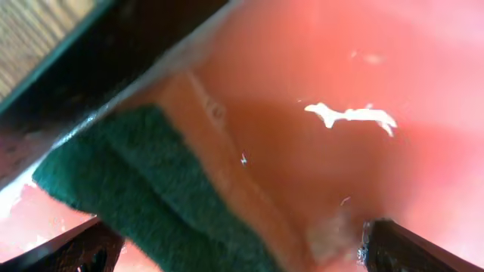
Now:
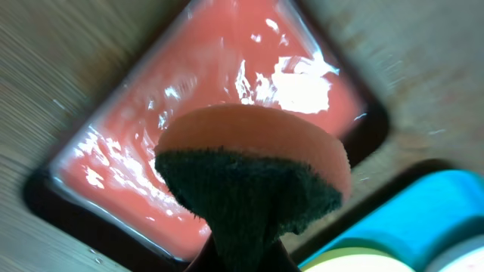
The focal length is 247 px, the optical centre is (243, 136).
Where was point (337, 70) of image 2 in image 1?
out of view
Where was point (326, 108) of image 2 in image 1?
out of view
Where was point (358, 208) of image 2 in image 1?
out of view
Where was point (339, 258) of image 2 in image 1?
out of view
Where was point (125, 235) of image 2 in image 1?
out of view
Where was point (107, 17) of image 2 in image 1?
out of view
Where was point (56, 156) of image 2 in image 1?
out of view
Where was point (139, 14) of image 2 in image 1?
out of view
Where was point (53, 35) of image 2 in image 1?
out of view
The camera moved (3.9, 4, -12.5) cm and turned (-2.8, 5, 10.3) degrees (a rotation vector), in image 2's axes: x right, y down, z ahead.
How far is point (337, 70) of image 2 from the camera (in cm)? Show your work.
In image 1: out of view, so can't triangulate
Estimated depth: about 20.7 cm
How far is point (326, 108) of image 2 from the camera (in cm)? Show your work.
In image 1: out of view, so can't triangulate
Estimated depth: about 21.9 cm
